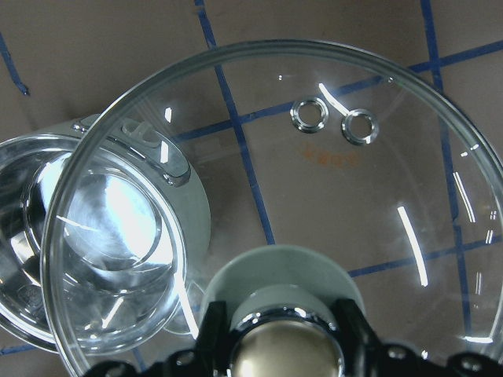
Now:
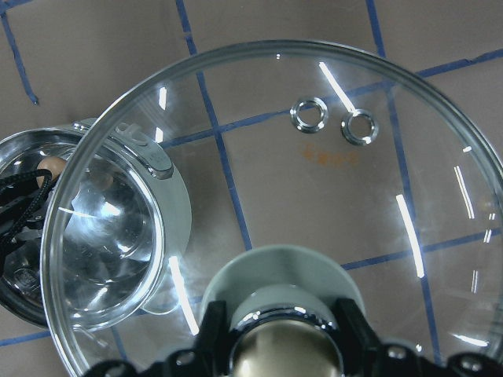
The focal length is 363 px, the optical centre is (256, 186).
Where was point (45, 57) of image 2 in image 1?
[32, 39]
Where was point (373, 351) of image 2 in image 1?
on the gripper
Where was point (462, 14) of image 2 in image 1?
out of view
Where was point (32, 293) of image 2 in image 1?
[40, 313]
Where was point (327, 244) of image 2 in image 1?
[360, 244]
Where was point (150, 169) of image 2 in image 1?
[165, 175]
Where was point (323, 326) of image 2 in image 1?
moved
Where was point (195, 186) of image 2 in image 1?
[213, 184]
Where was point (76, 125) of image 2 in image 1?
[76, 126]
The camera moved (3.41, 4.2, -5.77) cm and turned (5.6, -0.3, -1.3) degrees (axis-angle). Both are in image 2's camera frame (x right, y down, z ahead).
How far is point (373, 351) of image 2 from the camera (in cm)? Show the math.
Same point in image 1: it moves with the camera, so can't triangulate
Depth by eye ≈ 11.3 cm
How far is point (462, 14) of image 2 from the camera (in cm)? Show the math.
Same point in image 1: out of view, so can't triangulate
Depth by eye ≈ 45.6 cm
